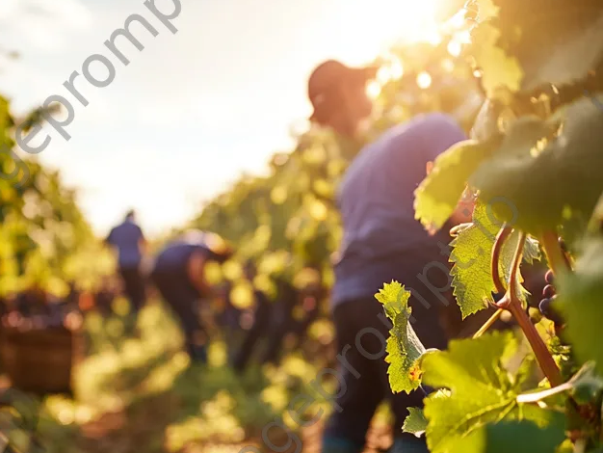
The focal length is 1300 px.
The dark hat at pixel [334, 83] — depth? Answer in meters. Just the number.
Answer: 4.23
